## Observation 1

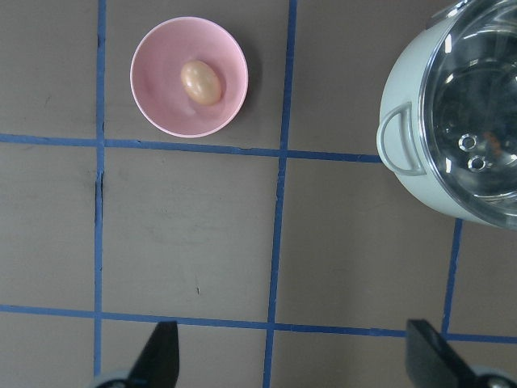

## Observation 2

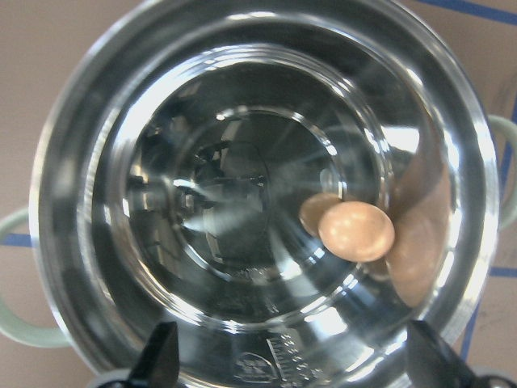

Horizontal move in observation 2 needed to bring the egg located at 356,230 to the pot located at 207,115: left.
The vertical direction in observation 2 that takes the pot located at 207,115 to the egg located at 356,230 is down.
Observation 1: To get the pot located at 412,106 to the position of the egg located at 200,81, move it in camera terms 0.220 metres to the left, 0.055 metres up and 0.104 metres forward.
